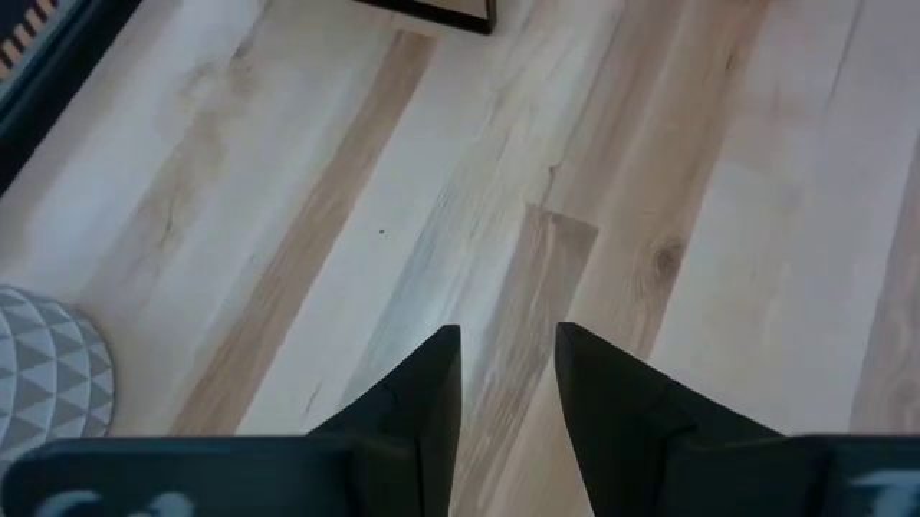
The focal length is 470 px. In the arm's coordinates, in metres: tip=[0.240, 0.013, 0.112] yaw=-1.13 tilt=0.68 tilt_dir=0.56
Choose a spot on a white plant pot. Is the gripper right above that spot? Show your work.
White plant pot: pixel (51, 365)
Spot straight below the gripper: (511, 384)
Offset right in the picture ≈ -0.216 m
Offset up in the picture ≈ 0.008 m
Picture right, in the arm's axes = (cos(yaw), sin(yaw)) = (cos(-1.13), sin(-1.13)) = (0.427, -0.904)
Picture up, in the arm's axes = (-sin(yaw), cos(yaw)) = (0.904, 0.427)
Move = offset right · picture right + offset up · picture up = -0.216 · (0.427, -0.904) + 0.008 · (0.904, 0.427) = (-0.085, 0.199) m
Goal = tip + move = (0.240, 0.013) + (-0.085, 0.199) = (0.155, 0.212) m
Distance to move = √((-0.085)² + 0.199²) = 0.216 m
Lined up (within 0.02 m)? 0.216 ≥ 0.02, so no
